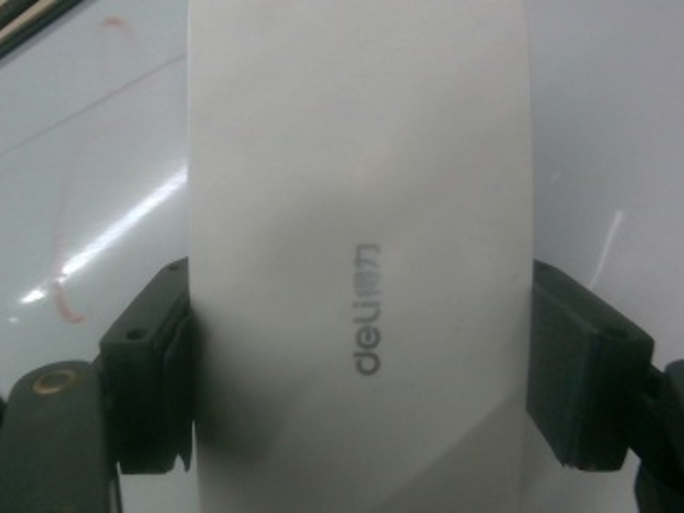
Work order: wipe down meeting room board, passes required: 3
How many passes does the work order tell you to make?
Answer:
3 passes
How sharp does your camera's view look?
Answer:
Slightly soft and grainy
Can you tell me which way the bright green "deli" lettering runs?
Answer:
The "deli" lettering is grey, not bright green, and it runs vertically up the view.
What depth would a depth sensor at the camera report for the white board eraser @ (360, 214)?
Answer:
Roughly 0.08 meters.
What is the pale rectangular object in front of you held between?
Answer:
Two black gripper fingers
